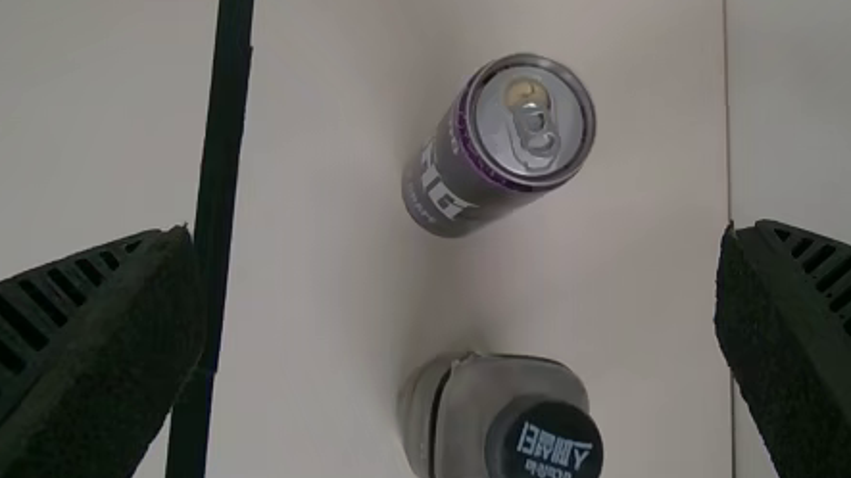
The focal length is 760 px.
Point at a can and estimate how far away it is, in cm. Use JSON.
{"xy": [515, 135], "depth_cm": 29.6}
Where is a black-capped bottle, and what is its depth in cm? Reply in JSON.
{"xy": [502, 438], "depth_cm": 26.1}
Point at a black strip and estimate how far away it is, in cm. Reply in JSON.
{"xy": [233, 43], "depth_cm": 41.8}
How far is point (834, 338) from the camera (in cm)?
8.4
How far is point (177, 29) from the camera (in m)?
0.411
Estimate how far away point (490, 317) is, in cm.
43.2
